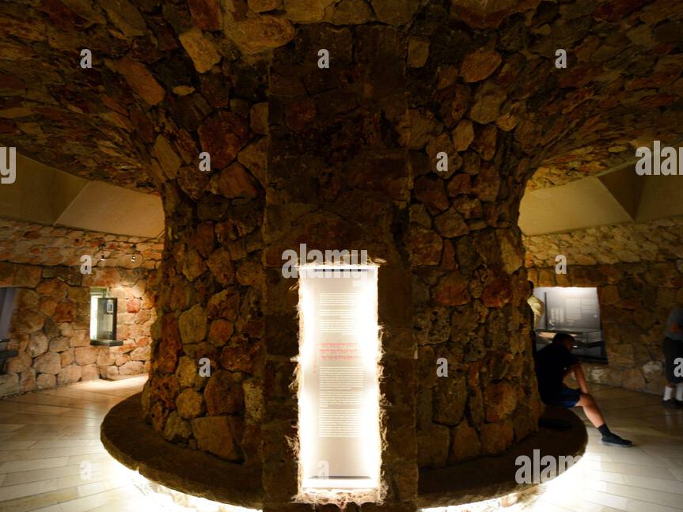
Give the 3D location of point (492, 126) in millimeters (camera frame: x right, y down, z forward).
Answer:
(1159, -976, 3280)

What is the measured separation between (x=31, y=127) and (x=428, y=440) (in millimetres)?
4701

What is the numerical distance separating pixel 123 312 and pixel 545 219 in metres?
8.48

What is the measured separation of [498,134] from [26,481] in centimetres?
519

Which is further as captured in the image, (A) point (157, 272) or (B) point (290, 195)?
(A) point (157, 272)

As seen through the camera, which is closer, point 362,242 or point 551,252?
point 362,242

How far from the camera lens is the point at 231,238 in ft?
10.3

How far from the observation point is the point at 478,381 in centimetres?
315

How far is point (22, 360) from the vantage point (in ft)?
22.2

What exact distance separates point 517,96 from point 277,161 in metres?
1.93

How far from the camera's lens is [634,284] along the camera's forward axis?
7.31 m

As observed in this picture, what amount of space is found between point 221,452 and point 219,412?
0.31 m

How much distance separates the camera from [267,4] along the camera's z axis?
2.43 metres

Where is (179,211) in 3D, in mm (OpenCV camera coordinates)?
(-1443, -370, 3521)

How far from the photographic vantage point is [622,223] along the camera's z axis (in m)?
6.35

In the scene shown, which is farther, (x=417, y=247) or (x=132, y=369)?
(x=132, y=369)

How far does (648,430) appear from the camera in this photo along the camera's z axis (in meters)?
5.11

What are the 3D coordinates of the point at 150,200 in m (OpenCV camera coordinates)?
(-3.38, -0.93, 7.03)

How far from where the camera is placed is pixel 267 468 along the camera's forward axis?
2296mm

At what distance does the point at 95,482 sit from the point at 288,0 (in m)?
4.22

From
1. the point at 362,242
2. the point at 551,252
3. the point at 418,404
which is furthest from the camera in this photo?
the point at 551,252

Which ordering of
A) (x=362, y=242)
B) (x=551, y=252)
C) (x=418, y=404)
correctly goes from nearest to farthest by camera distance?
1. (x=362, y=242)
2. (x=418, y=404)
3. (x=551, y=252)

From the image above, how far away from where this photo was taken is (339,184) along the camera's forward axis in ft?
8.30
